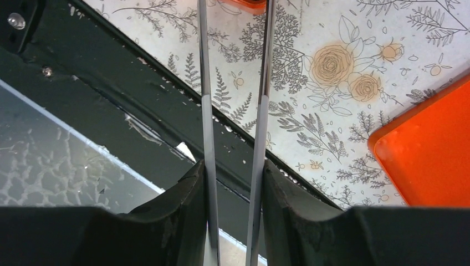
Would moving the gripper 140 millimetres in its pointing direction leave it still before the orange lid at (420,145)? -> No
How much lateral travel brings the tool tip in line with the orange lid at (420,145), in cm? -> right by 19.5
